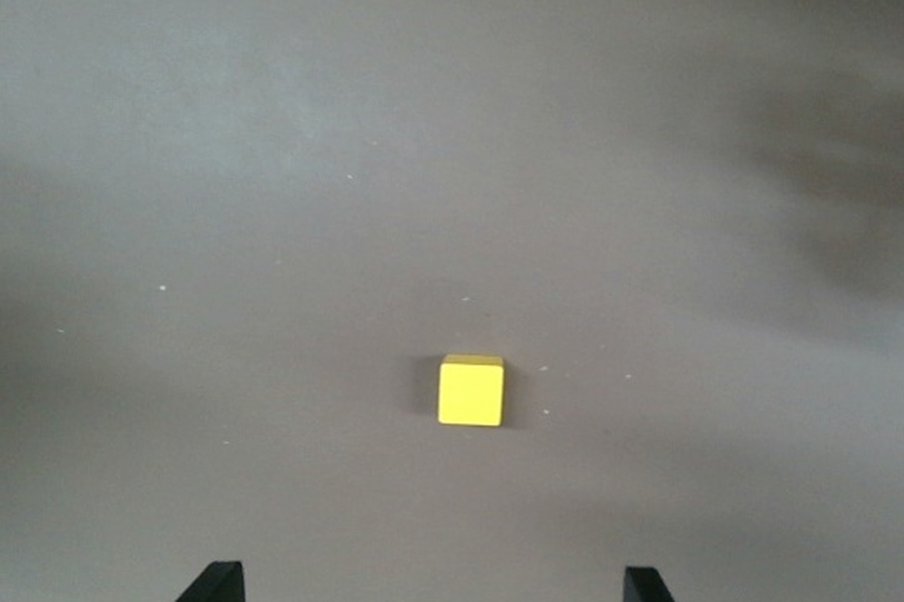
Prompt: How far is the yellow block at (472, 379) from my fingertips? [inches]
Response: about 13.9 inches

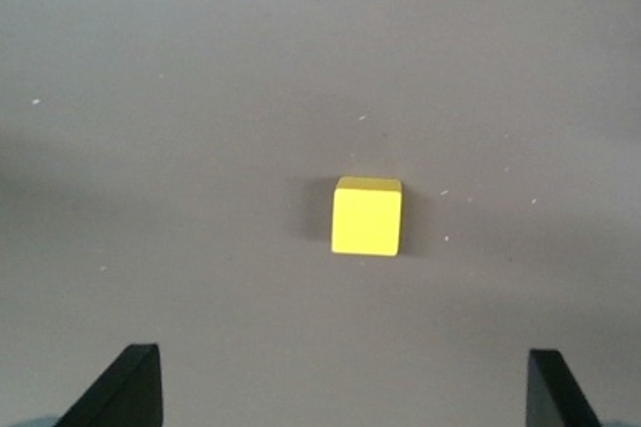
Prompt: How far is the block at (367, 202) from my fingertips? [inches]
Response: about 11.7 inches

